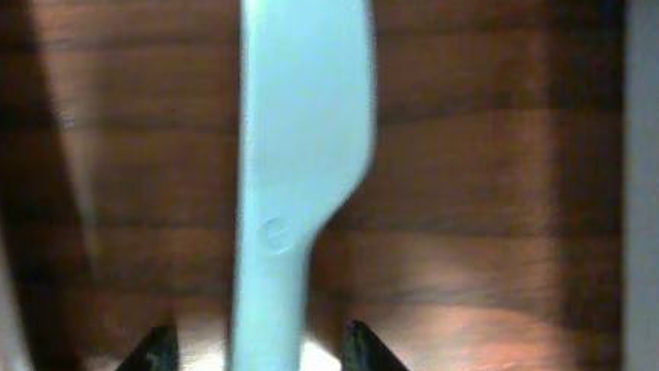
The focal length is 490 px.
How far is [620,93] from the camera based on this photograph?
10.0 cm

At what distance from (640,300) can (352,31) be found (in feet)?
0.246

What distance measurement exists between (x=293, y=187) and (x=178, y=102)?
0.026 m

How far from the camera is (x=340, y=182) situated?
0.300ft

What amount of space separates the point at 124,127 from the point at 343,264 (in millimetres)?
49

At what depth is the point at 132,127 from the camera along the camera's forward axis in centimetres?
8.7

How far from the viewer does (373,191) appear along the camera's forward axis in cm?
9.6

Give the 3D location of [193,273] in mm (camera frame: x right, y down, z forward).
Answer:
(-27, 17, 93)

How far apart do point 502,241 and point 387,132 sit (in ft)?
0.105

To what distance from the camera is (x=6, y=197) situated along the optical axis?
8.5 cm

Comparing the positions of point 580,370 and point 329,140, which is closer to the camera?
point 329,140

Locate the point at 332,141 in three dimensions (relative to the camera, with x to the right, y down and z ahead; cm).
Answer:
(0.0, -0.8, 8.9)

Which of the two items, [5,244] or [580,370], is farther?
[580,370]

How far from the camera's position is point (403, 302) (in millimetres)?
101

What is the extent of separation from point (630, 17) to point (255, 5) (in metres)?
0.066

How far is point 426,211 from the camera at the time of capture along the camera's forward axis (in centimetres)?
9.8

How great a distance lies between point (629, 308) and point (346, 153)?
0.064 m

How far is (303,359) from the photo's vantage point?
0.327 feet

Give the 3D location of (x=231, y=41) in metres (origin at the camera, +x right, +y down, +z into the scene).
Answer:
(-0.018, -0.026, 0.087)

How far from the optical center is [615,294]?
0.354 feet
